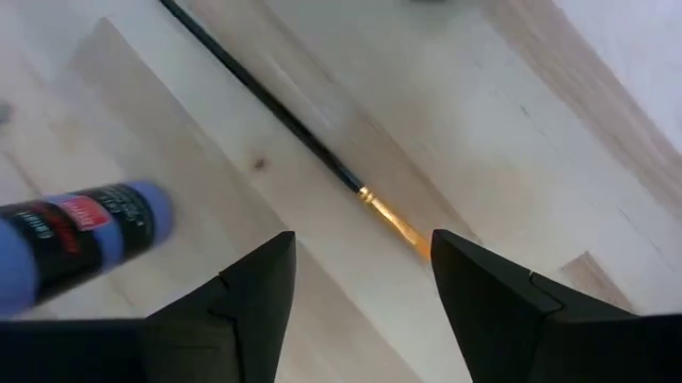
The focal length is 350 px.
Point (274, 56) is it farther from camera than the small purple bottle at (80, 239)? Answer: Yes
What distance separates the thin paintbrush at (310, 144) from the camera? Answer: Roughly 14.2 centimetres
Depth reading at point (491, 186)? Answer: Roughly 13.5 centimetres
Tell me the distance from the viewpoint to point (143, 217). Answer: Roughly 14.1 centimetres
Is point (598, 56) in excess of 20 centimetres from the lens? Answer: No
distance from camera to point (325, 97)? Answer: Roughly 13.9 centimetres
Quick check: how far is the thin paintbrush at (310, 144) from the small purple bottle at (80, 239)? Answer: Roughly 8.7 centimetres
